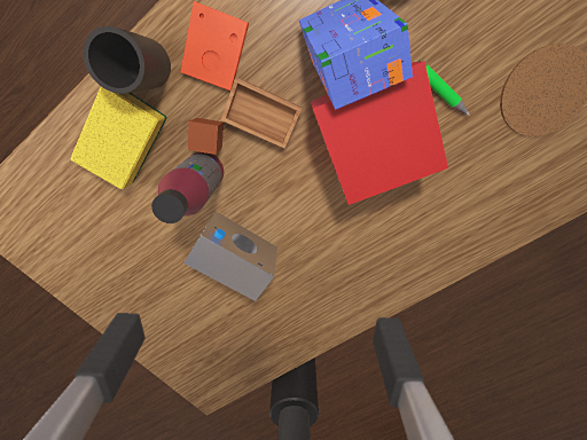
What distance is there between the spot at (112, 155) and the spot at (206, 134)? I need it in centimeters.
11.8
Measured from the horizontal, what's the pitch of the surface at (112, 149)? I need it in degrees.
0
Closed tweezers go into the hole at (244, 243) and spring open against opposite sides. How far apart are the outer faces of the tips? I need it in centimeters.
3.7
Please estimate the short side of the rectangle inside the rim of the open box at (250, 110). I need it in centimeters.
4.1
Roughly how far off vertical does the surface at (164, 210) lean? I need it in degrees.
90
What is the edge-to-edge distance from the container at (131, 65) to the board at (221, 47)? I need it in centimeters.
1.3
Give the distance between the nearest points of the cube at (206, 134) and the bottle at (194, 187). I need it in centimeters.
0.7
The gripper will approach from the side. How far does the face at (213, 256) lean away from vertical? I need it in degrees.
90
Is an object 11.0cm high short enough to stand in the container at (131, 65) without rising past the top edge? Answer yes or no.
No
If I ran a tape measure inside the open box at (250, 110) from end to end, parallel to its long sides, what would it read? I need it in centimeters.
7.2
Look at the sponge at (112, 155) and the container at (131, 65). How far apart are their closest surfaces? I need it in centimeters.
1.2
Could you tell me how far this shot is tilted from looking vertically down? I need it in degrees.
24
